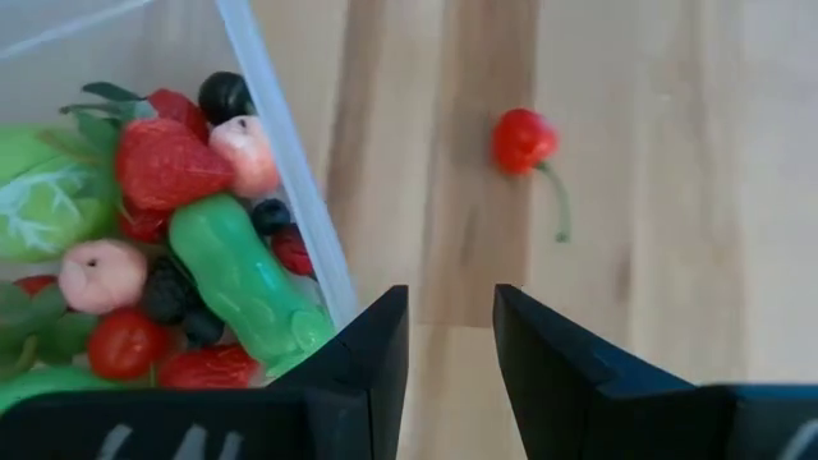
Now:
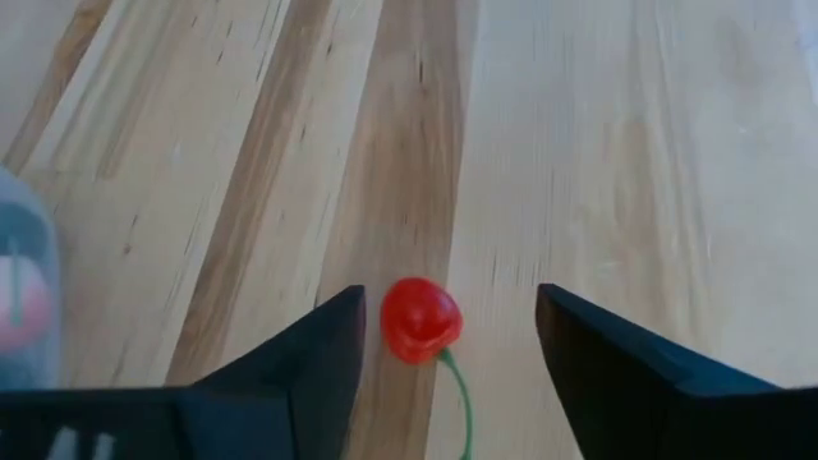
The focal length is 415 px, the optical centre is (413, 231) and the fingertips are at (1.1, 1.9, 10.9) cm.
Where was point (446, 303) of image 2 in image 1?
[544, 123]
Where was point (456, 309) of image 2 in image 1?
[552, 128]
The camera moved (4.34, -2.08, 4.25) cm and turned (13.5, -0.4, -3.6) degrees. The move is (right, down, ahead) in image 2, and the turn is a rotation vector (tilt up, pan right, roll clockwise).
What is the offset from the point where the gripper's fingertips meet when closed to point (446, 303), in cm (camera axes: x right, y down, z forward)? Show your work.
Same point in image 1: (544, 123)
Lens distortion: small
Corrected for the turn = (544, 123) rotated by (-13.5, 0.4, 3.6) degrees = (547, 231)
Shift in x = 547 - 446 = 101 px
Pixels from centre = 547 - 413 = 134 px
Depth = (focal length * move right - pixels from centre * move ahead) / shift = (415 * 4.34 - 134 * 4.25) / 101 = (1801.1 - 569.5) / 101 = 1231.6 / 101 = 12.2 cm
Right of the camera = (x - centre x) * depth / focal length = (446 - 413) * 12.2 / 415 = 1.0 cm
Down from the camera = (y - centre y) * depth / focal length = (303 - 231) * 12.2 / 415 = 2.1 cm
Offset = (right, down, depth) - fingertips = (1.0, 2.1, 12.2) - (1.1, 1.9, 10.9) = (-0.1, 0.2, 1.3) cm
Is that point where the fingertips would close? maybe
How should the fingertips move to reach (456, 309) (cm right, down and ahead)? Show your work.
Same point in image 1: (552, 128)
Lens distortion: small
Corrected for the turn = (552, 128) rotated by (-13.5, 0.4, 3.6) degrees = (554, 236)
Shift in x = 554 - 456 = 98 px
Pixels from centre = 554 - 413 = 141 px
Depth = (focal length * move right - pixels from centre * move ahead) / shift = (415 * 4.34 - 141 * 4.25) / 98 = (1801.1 - 599.25) / 98 = 1201.85 / 98 = 12.3 cm
Right of the camera = (x - centre x) * depth / focal length = (456 - 413) * 12.3 / 415 = 1.3 cm
Down from the camera = (y - centre y) * depth / focal length = (309 - 231) * 12.3 / 415 = 2.3 cm
Offset = (right, down, depth) - fingertips = (1.3, 2.3, 12.3) - (1.1, 1.9, 10.9) = (0.2, 0.4, 1.4) cm
Is that point where the fingertips would close? maybe
